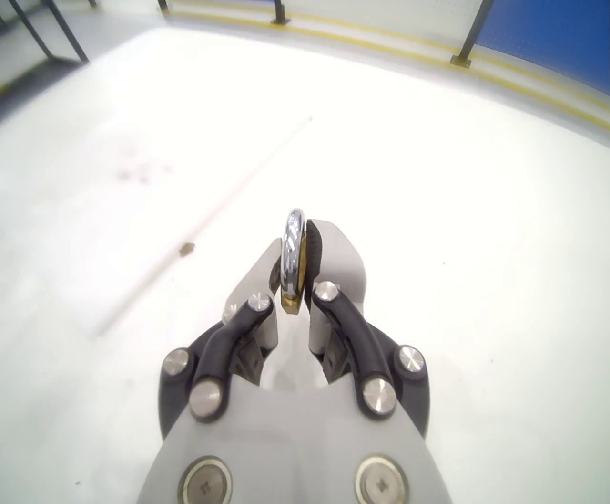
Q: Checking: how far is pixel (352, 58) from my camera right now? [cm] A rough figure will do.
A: 150 centimetres.
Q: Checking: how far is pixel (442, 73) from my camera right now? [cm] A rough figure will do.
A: 138 centimetres.
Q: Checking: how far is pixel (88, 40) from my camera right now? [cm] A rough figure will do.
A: 197 centimetres.
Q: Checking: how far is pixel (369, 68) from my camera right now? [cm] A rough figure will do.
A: 32 centimetres.
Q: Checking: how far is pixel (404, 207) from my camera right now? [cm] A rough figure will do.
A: 21 centimetres.
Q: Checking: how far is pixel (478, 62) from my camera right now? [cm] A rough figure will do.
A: 142 centimetres.
